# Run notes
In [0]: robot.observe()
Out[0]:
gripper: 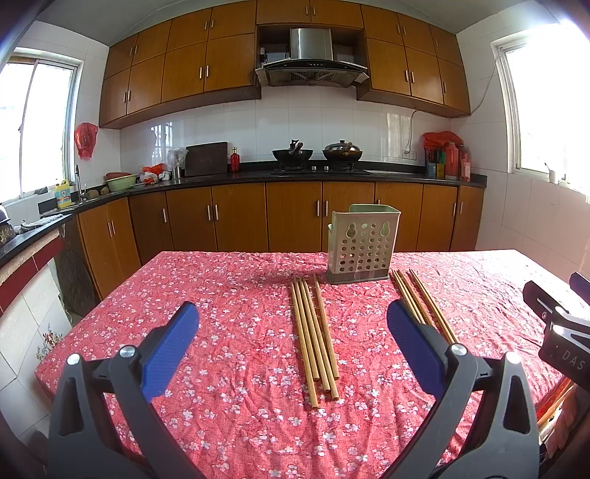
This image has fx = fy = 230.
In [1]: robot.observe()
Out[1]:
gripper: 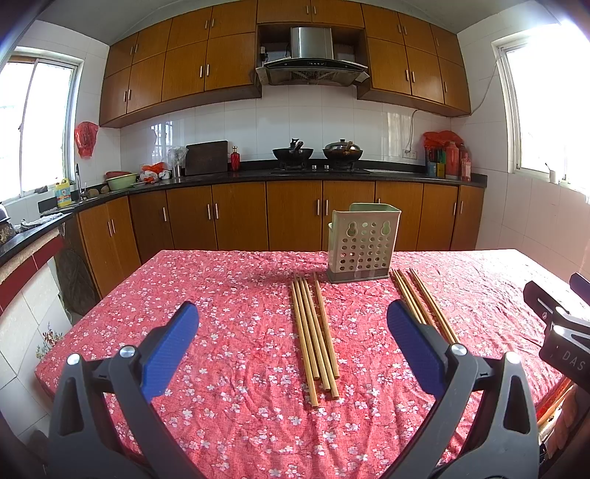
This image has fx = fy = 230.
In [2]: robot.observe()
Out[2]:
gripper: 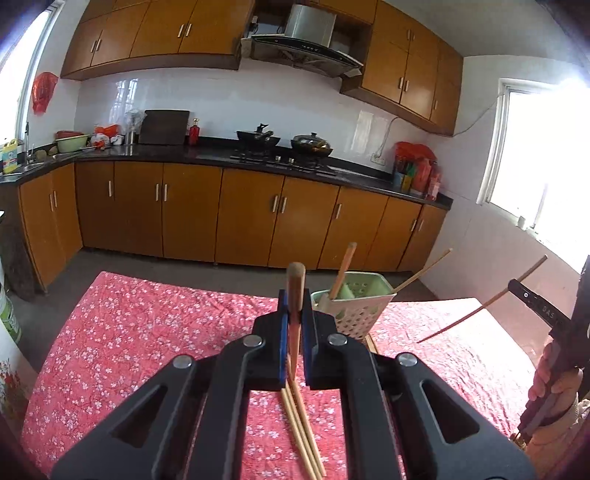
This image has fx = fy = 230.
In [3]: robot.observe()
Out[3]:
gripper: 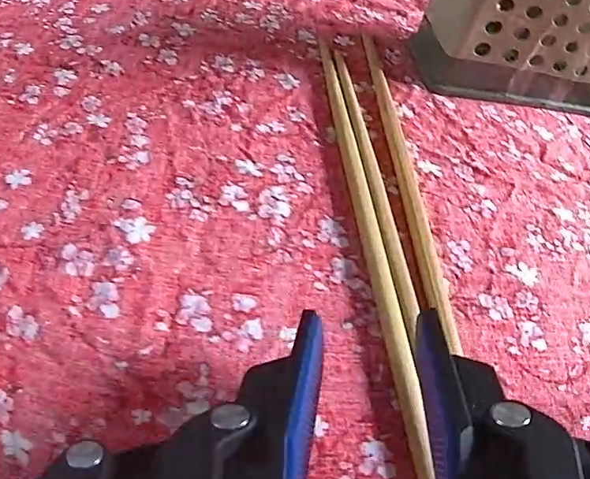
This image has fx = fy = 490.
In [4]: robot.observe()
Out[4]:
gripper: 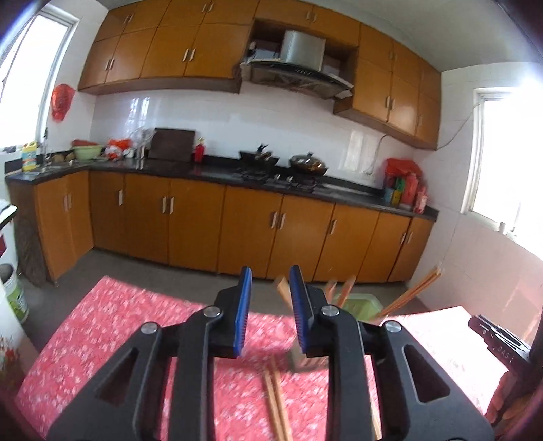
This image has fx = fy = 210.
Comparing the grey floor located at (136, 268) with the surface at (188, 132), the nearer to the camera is the grey floor located at (136, 268).
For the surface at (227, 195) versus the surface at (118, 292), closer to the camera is the surface at (118, 292).
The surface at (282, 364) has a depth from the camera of 13 inches.
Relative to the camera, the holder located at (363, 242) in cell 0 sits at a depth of 16 inches.
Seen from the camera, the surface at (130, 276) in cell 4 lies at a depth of 49 inches.
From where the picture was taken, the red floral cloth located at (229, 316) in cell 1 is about 13 inches away.
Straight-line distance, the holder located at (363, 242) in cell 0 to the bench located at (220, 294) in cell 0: 11 inches.
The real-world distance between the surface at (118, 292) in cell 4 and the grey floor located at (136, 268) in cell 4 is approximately 49 inches.
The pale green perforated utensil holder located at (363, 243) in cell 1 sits 16 inches from the camera.
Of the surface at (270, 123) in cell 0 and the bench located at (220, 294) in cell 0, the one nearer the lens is the bench located at (220, 294) in cell 0.
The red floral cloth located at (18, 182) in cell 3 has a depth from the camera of 7 inches.
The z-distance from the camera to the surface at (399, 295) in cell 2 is 68 inches.
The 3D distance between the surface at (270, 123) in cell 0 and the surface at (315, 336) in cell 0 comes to 78 inches.
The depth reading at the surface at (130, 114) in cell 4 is 60 inches.
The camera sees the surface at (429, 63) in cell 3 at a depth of 10 inches.
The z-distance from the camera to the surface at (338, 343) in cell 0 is 11 inches.
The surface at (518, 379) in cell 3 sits 6 inches from the camera.
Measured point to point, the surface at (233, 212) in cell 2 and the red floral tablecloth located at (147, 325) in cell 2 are 45 inches apart.
